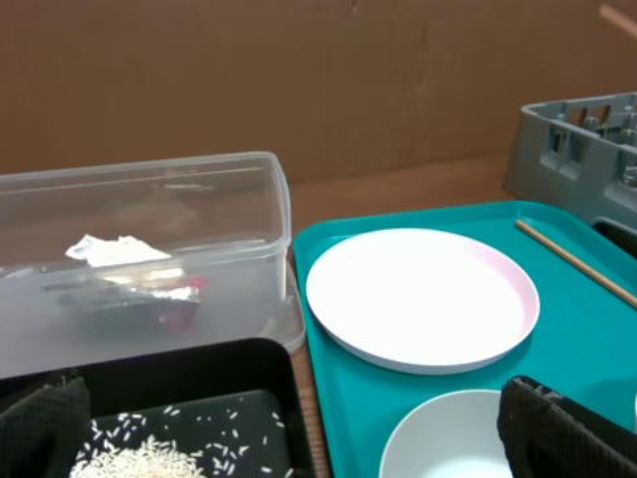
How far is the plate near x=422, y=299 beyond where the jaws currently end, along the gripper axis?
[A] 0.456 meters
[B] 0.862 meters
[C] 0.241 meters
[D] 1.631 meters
C
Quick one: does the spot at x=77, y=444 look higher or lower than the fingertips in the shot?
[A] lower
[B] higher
A
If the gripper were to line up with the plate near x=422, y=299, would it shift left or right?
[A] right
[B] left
A
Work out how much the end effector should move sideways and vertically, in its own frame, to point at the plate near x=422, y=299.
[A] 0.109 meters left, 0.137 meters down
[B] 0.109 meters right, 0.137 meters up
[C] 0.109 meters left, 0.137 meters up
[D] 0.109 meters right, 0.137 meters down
D
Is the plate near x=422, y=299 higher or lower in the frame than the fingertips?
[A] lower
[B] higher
B
